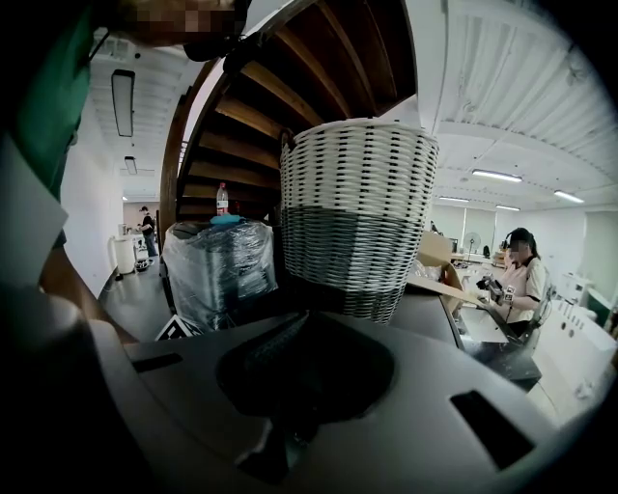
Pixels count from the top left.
Point [209, 253] is more remote from the camera than point [351, 308] by 31 cm.
The tall white-and-grey woven wicker basket seen at [356, 217] sits 22 cm from the camera.
The camera sees point [419, 175] at a depth of 18 cm.
As the crow flies, point [351, 308] to the tall white-and-grey woven wicker basket seen at [356, 217] is 18 cm.
Seen from the camera, point [247, 161] lies further off than point [187, 289] by about 63 cm.
The camera sees point [215, 317] at a depth of 61 cm.
